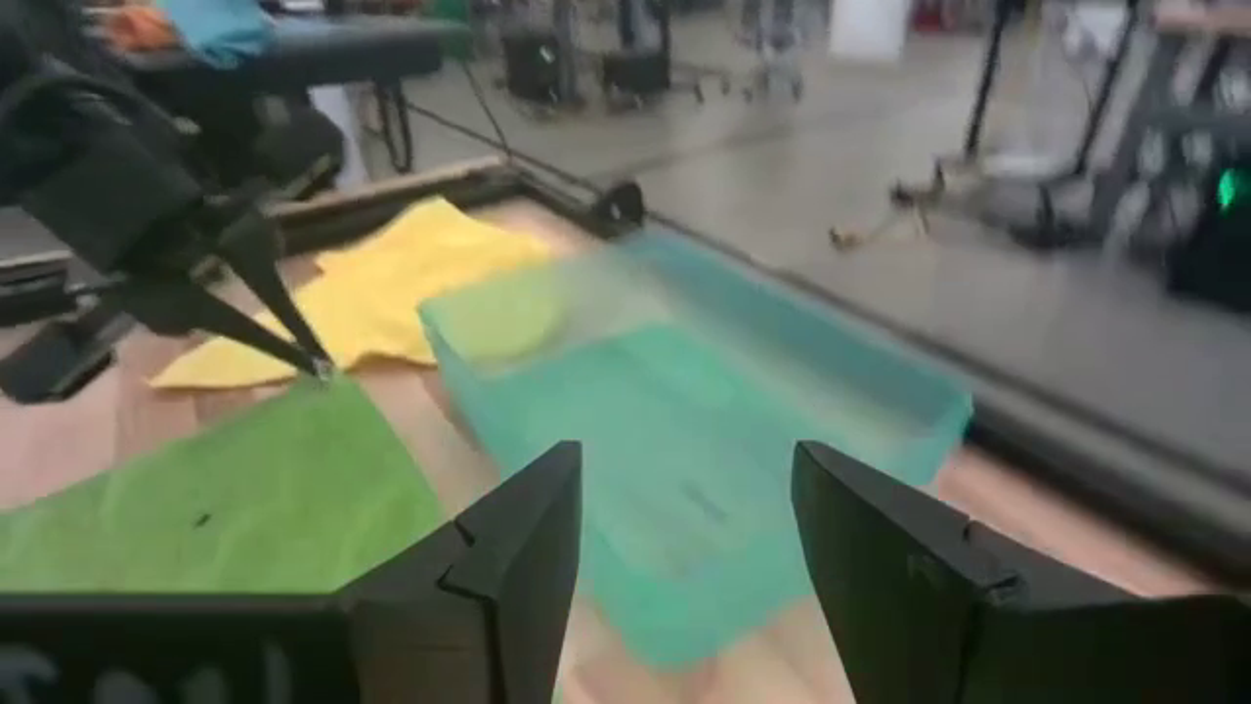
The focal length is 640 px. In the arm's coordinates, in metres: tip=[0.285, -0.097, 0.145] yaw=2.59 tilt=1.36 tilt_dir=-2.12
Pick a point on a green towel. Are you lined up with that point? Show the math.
Green towel: pixel (280, 501)
Where the gripper would land if lowered vertically: below the picture
Offset right in the picture ≈ -0.195 m
Offset up in the picture ≈ 0.150 m
Picture right, in the arm's axes = (cos(yaw), sin(yaw)) = (cos(2.59), sin(2.59)) = (-0.852, 0.524)
Picture up, in the arm's axes = (-sin(yaw), cos(yaw)) = (-0.524, -0.852)
Move = offset right * picture right + offset up * picture up = -0.195 * (-0.852, 0.524) + 0.150 * (-0.524, -0.852) = (0.088, -0.230) m
Goal = tip + move = (0.285, -0.097) + (0.088, -0.230) = (0.373, -0.327) m
Distance to move = sqrt(0.088^2 + (-0.230)^2) = 0.246 m
Lined up (within 0.02 m)? 0.246 >= 0.02, so no
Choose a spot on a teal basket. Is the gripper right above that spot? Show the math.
Teal basket: pixel (636, 351)
Where the gripper would land if lowered vertically: below the picture
Offset right in the picture ≈ -0.010 m
Offset up in the picture ≈ 0.298 m
Picture right, in the arm's axes = (cos(yaw), sin(yaw)) = (cos(2.59), sin(2.59)) = (-0.852, 0.524)
Picture up, in the arm's axes = (-sin(yaw), cos(yaw)) = (-0.524, -0.852)
Move = offset right * picture right + offset up * picture up = -0.010 * (-0.852, 0.524) + 0.298 * (-0.524, -0.852) = (-0.148, -0.259) m
Goal = tip + move = (0.285, -0.097) + (-0.148, -0.259) = (0.137, -0.356) m
Distance to move = sqrt((-0.148)^2 + (-0.259)^2) = 0.298 m
Lined up (within 0.02 m)? 0.298 >= 0.02, so no
